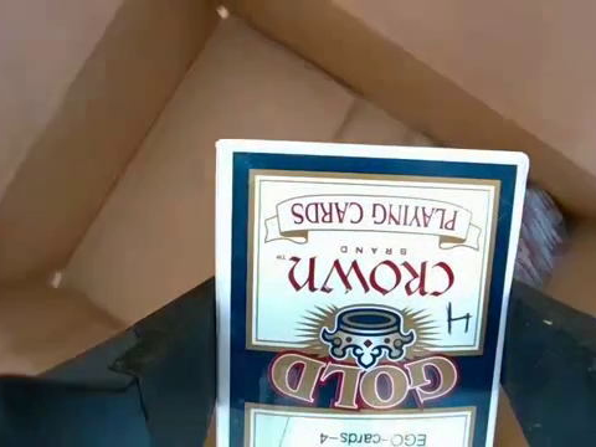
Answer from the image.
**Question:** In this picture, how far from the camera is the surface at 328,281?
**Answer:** I'd say 8.4 centimeters.

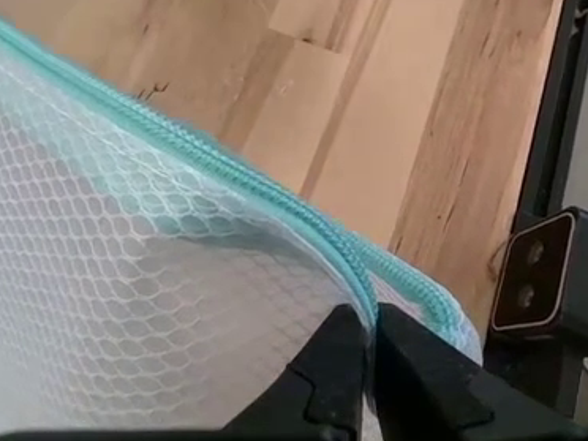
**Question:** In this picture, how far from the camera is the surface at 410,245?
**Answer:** I'd say 22.1 centimeters.

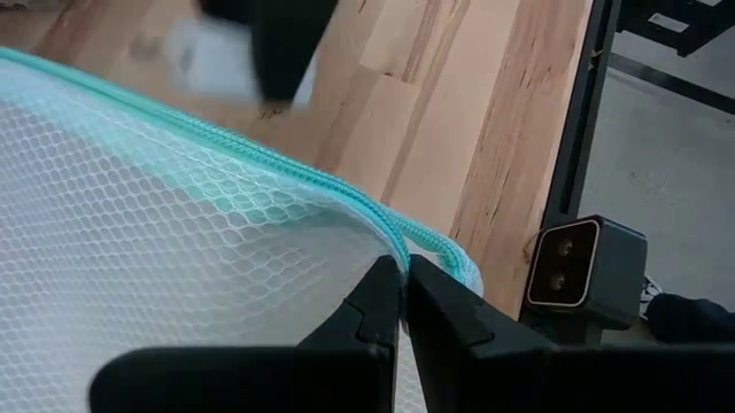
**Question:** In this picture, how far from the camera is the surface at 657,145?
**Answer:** I'd say 126.8 centimeters.

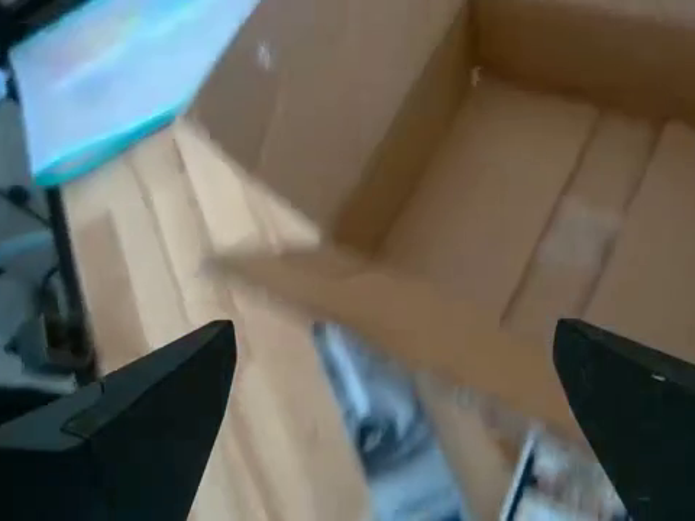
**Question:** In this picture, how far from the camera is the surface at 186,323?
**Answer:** I'd say 40.7 centimeters.

